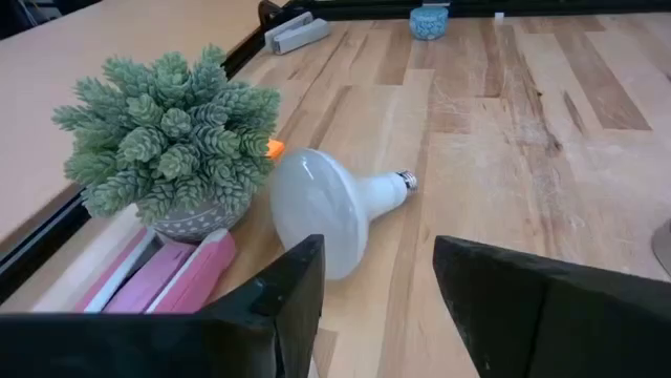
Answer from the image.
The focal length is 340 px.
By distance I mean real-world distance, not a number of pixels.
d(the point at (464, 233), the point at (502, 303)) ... 21.4cm
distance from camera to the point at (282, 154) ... 37.4cm
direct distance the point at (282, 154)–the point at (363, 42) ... 33.0cm
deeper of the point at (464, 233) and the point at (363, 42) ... the point at (363, 42)
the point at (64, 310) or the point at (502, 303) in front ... the point at (502, 303)
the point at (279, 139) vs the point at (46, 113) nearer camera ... the point at (279, 139)
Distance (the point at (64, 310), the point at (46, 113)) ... 40.6cm
